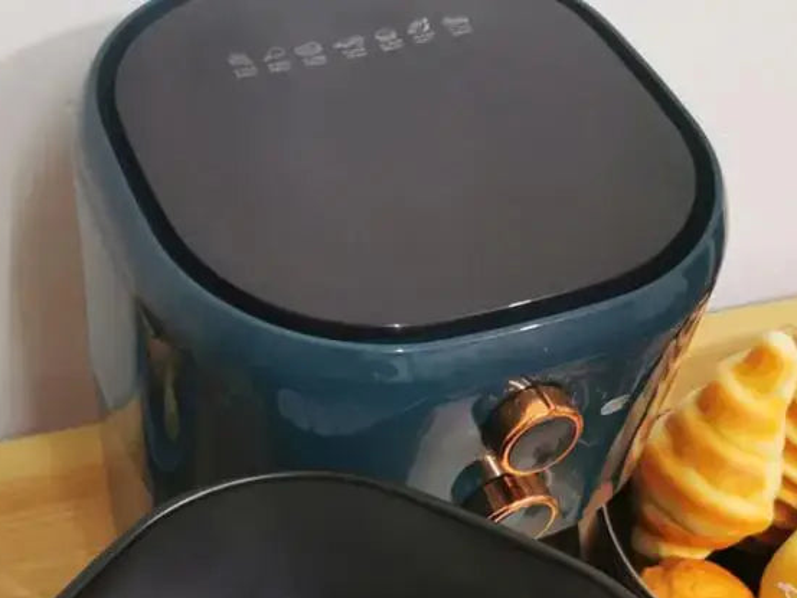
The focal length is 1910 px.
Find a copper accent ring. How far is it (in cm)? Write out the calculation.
Pixel: (528, 420)
Opposite edges: (486, 445), (571, 402)
Size in pixels = sqrt((571 - 486)^2 + (445 - 402)^2) = 95 px
Real size ≈ 3.7 cm
Distance = focal length * real size / size in pixels = 1910 * 3.7 / 95 = 74.4 cm
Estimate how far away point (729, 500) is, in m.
0.863
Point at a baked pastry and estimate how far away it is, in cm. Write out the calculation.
Pixel: (718, 457)
Opposite edges: (657, 558), (787, 336)
Size in pixels = sqrt((787 - 657)^2 + (558 - 336)^2) = 257 px
Real size ≈ 11.6 cm
Distance = focal length * real size / size in pixels = 1910 * 11.6 / 257 = 86.2 cm
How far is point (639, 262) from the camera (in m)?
0.746
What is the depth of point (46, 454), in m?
1.006
